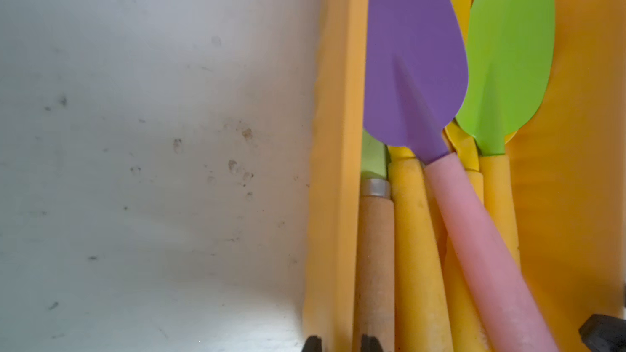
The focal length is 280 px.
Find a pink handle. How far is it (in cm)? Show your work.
Location: (523, 342)
Edges: (468, 284), (514, 262)
Apparent size = sqrt((514 - 468)^2 + (284 - 262)^2) = 51 px
True size: about 2.3 cm
Distance = focal length * true size / apparent size = 280 * 2.3 / 51 = 12.6 cm
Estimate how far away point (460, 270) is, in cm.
15.1
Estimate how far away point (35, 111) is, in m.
0.097
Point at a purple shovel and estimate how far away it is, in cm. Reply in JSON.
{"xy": [416, 76], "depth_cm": 13.6}
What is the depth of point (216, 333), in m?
0.122
